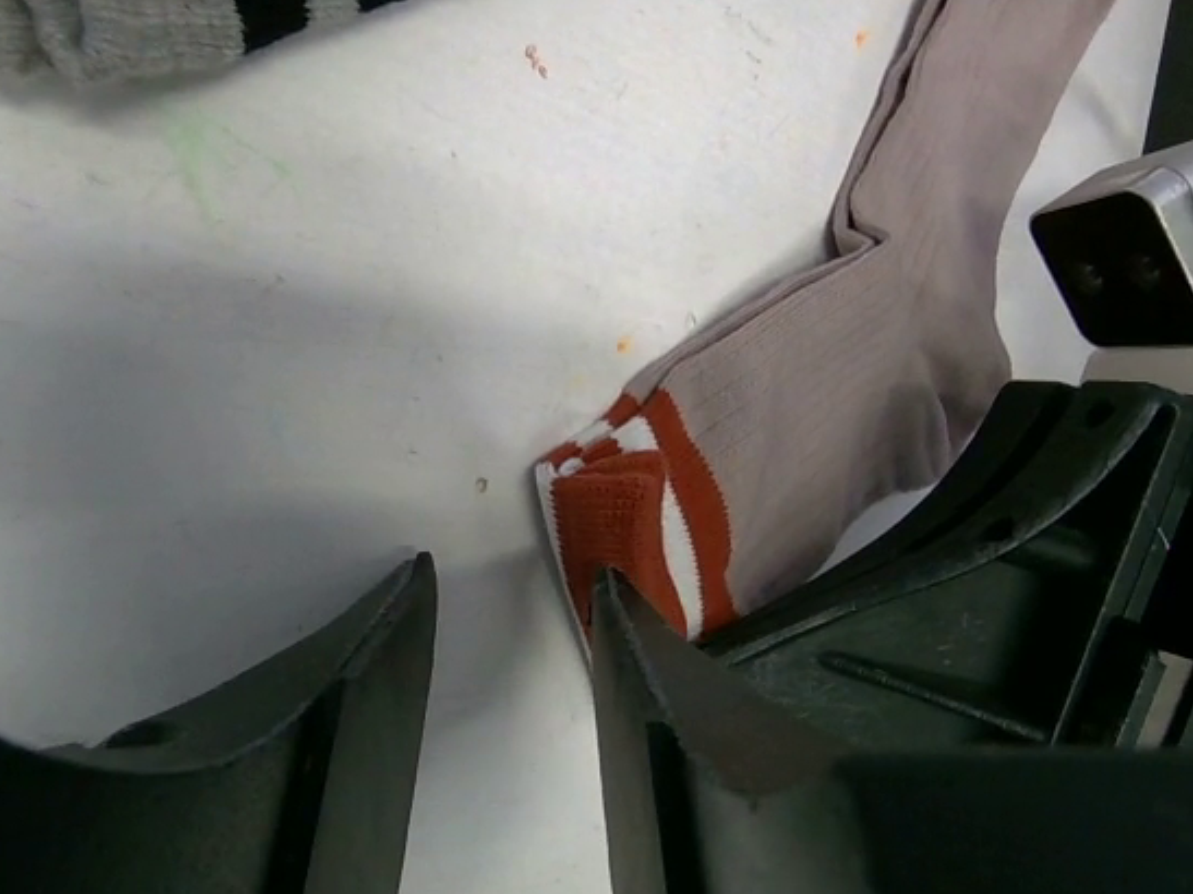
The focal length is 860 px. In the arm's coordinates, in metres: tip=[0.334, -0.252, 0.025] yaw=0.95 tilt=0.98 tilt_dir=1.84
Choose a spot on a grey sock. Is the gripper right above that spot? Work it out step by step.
Grey sock: at (134, 7)
Where the gripper would land: (462, 565)
Error right in the image ≈ -0.058 m
Error up in the image ≈ 0.078 m
Image right, in the arm's axes = (cos(yaw), sin(yaw)) = (cos(0.95), sin(0.95)) = (0.582, 0.813)
Image up, in the arm's axes = (-sin(yaw), cos(yaw)) = (-0.813, 0.582)
Move = error right · image right + error up · image up = -0.058 · (0.582, 0.813) + 0.078 · (-0.813, 0.582) = (-0.097, -0.002) m
Target = tip + move = (0.334, -0.252) + (-0.097, -0.002) = (0.237, -0.254) m
Distance to move = √((-0.097)² + (-0.002)²) = 0.097 m
Lined up (within 0.02 m)? 0.097 ≥ 0.02, so no
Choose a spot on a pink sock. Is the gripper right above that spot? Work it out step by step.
Pink sock: at (875, 345)
Where the gripper would land: (462, 565)
Error right in the image ≈ 0.131 m
Error up in the image ≈ 0.039 m
Image right, in the arm's axes = (cos(yaw), sin(yaw)) = (cos(0.95), sin(0.95)) = (0.582, 0.813)
Image up, in the arm's axes = (-sin(yaw), cos(yaw)) = (-0.813, 0.582)
Move = error right · image right + error up · image up = 0.131 · (0.582, 0.813) + 0.039 · (-0.813, 0.582) = (0.045, 0.129) m
Target = tip + move = (0.334, -0.252) + (0.045, 0.129) = (0.379, -0.123) m
Distance to move = √(0.045² + 0.129²) = 0.137 m
Lined up (within 0.02 m)? 0.137 ≥ 0.02, so no
